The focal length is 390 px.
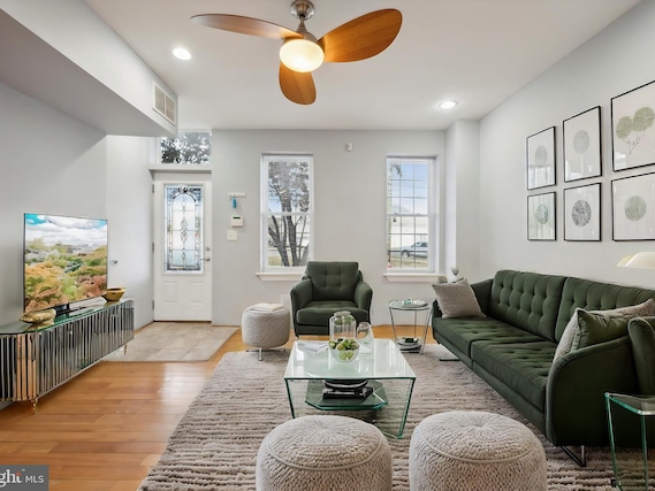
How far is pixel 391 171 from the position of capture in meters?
5.45

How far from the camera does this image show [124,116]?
3487mm

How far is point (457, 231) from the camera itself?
4.92 m

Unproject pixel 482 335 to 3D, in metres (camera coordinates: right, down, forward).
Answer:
(1.23, 0.71, 3.06)

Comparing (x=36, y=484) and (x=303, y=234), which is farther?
(x=303, y=234)

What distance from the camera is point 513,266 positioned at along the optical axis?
13.4 feet

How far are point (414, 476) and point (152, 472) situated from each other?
132 cm

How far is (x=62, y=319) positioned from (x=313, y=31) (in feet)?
9.55

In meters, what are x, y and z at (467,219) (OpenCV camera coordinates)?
(1.79, -0.34, 4.93)

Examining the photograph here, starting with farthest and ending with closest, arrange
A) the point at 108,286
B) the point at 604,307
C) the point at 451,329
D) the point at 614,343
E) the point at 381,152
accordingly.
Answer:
the point at 381,152, the point at 108,286, the point at 451,329, the point at 604,307, the point at 614,343

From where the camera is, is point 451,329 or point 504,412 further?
point 451,329

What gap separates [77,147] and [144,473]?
305 cm

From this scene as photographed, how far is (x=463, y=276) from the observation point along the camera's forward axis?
4914mm

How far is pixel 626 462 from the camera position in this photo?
196 cm

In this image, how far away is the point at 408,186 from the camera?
18.0 ft

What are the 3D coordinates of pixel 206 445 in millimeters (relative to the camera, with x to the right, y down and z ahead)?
(-686, 1141, 2239)

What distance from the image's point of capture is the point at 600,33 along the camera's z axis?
2.80 metres

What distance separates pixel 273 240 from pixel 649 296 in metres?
4.19

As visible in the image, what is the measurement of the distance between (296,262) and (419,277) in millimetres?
1713

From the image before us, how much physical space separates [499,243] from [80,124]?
14.7 ft

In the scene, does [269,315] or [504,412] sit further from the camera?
[269,315]

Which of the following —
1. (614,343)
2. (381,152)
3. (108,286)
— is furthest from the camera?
(381,152)

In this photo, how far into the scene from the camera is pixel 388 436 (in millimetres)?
2271
